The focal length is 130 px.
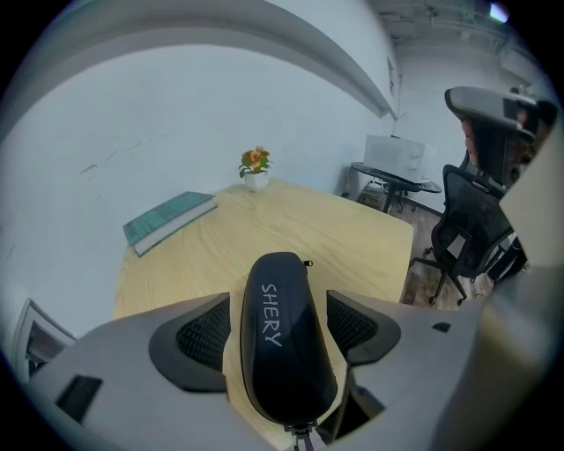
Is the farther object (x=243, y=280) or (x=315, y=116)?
(x=315, y=116)

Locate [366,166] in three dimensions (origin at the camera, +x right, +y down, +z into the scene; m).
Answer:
(0.656, -0.466, 0.880)

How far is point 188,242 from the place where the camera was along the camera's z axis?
253 millimetres

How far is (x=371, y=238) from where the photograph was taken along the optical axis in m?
0.247

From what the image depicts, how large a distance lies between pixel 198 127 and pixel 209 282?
504 mm

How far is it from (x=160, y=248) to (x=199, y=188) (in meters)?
0.301

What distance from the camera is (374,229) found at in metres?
0.271

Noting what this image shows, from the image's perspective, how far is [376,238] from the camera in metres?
0.246

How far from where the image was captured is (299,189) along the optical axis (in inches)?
18.69

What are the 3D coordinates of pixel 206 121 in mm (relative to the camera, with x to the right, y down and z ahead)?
(-268, -375, 363)

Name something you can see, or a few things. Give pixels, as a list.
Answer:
- black case (285,339)
- black office chair (467,232)

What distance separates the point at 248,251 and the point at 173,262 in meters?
0.150

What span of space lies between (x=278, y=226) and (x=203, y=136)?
43.5cm

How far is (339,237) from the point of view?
25.6 cm

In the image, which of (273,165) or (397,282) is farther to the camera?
(273,165)

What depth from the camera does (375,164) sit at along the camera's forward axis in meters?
0.811

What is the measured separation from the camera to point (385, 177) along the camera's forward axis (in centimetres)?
70.8

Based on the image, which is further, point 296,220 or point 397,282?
point 296,220
